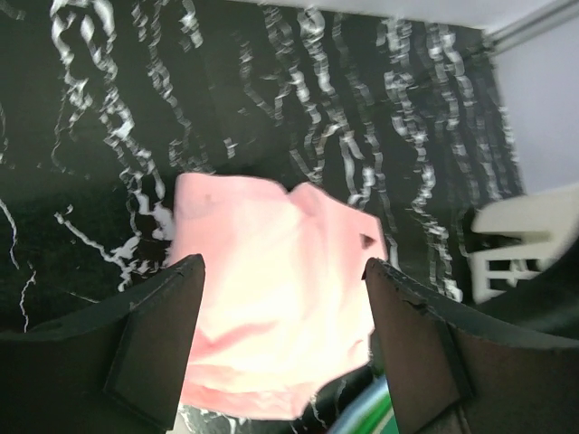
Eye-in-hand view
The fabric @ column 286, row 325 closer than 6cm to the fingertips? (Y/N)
N

